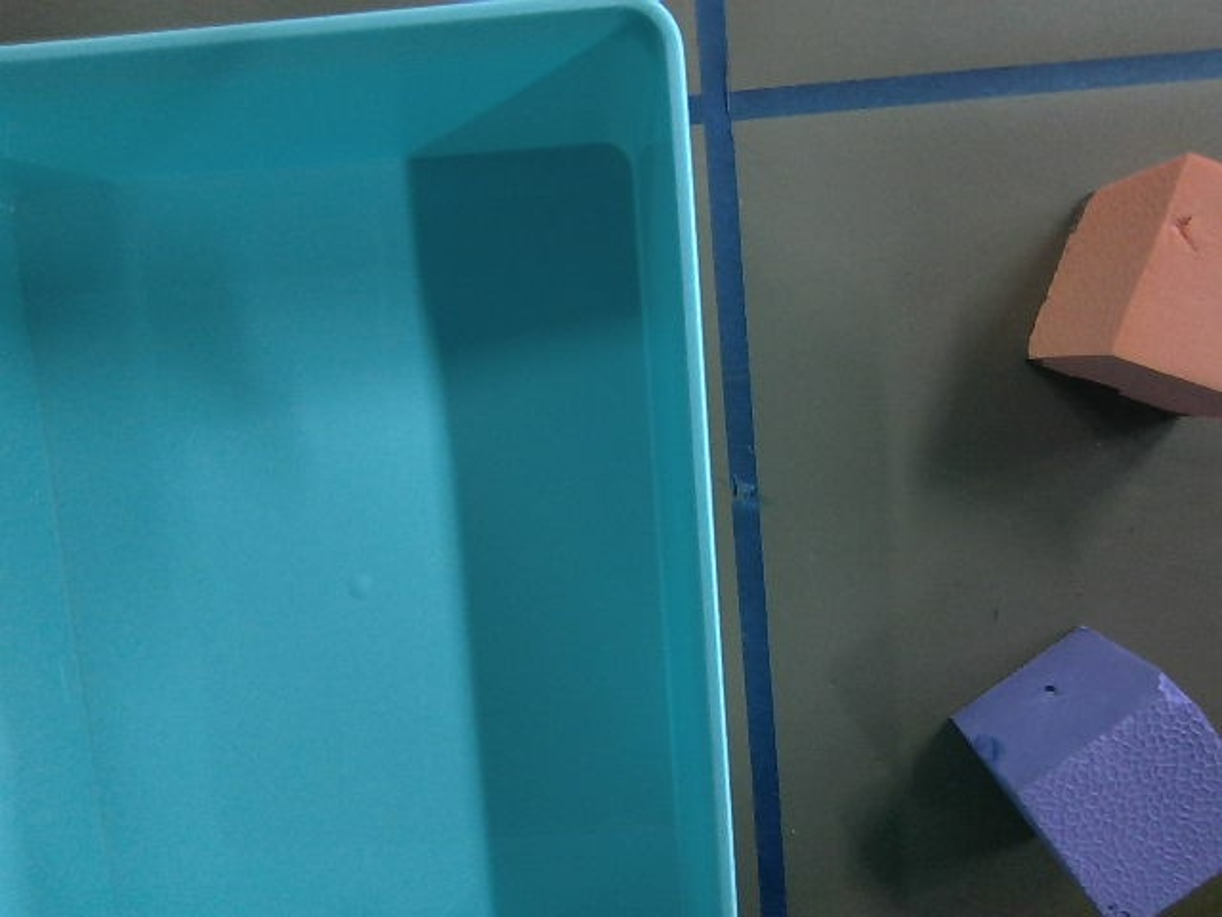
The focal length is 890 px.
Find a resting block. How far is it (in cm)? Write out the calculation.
Position in the image: (1093, 740)
Opposite edges: (1037, 832), (1198, 710)
Span in pixels = sqrt((1198 - 1037)^2 + (832 - 710)^2) = 202 px
Physical span ≈ 6.0 cm
Depth = focal length * physical span / span in pixels = 890 * 6.0 / 202 = 26.4 cm
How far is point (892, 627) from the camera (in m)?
0.319
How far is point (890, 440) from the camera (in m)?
0.312
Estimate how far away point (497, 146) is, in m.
0.296
